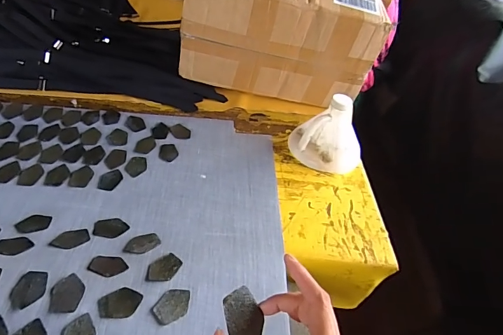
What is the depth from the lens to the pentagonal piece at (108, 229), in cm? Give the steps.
Opposite edges: (93, 228), (129, 228)
Actual size across the line of sight: about 6.0 cm
Size in the image = 129 - 93 = 36 px
Focal length: about 360 px
Distance from the camera = focal length * actual size / size in the image = 360 * 6.0 / 36 = 60.0 cm
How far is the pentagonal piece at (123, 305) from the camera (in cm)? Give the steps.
Opposite edges: (99, 313), (142, 295)
Actual size across the line of sight: about 6.3 cm
Size in the image = sqrt((142 - 99)^2 + (313 - 295)^2) = 47 px
Distance from the camera = focal length * actual size / size in the image = 360 * 6.3 / 47 = 48.3 cm
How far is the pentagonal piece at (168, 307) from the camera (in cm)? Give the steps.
Opposite edges: (151, 308), (188, 308)
Actual size across the line of sight: about 5.0 cm
Size in the image = 188 - 151 = 37 px
Distance from the camera = focal length * actual size / size in the image = 360 * 5.0 / 37 = 48.6 cm
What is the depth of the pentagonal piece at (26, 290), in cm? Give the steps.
Opposite edges: (10, 301), (47, 275)
Actual size across the line of sight: about 6.0 cm
Size in the image = sqrt((47 - 10)^2 + (301 - 275)^2) = 45 px
Distance from the camera = focal length * actual size / size in the image = 360 * 6.0 / 45 = 48.0 cm
